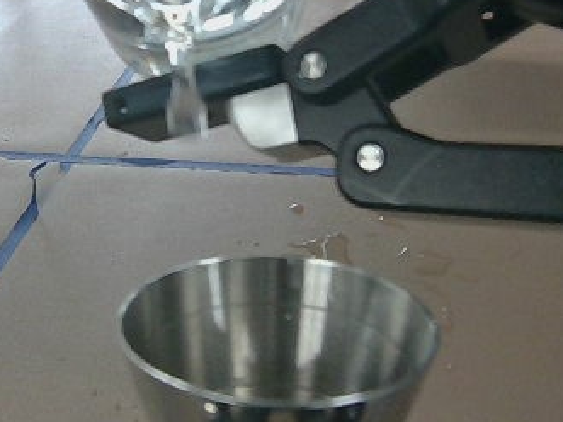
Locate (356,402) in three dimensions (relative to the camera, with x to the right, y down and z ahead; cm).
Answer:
(1.5, 3.8, 16.4)

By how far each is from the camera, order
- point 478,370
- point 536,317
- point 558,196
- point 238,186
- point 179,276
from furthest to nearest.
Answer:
1. point 238,186
2. point 536,317
3. point 478,370
4. point 179,276
5. point 558,196

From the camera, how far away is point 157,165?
0.54m

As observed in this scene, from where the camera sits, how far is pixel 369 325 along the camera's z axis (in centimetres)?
20.3

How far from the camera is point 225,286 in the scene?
20.9cm

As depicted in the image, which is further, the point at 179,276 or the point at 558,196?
the point at 179,276

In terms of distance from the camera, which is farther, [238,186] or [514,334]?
[238,186]

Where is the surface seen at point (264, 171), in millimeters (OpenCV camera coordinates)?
(-12, -27, 531)

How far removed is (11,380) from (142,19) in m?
0.27

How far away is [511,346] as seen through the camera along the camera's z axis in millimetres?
393

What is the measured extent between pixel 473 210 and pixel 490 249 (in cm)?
33.5

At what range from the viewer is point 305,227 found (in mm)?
477

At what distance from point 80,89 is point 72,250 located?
0.23 metres

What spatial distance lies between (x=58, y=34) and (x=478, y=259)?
0.49 metres

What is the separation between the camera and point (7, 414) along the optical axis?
34.9 centimetres

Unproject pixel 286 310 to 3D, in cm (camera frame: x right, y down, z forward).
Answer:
(0.1, 2.6, 21.1)

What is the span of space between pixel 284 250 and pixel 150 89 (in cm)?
30.6

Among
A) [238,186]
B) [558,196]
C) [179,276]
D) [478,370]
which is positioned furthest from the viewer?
[238,186]

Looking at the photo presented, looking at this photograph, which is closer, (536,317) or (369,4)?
(369,4)

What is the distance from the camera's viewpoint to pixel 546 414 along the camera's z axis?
0.36m

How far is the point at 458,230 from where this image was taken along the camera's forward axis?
0.47 m

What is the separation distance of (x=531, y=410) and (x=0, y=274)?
279 millimetres

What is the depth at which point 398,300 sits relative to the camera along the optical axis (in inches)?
7.81
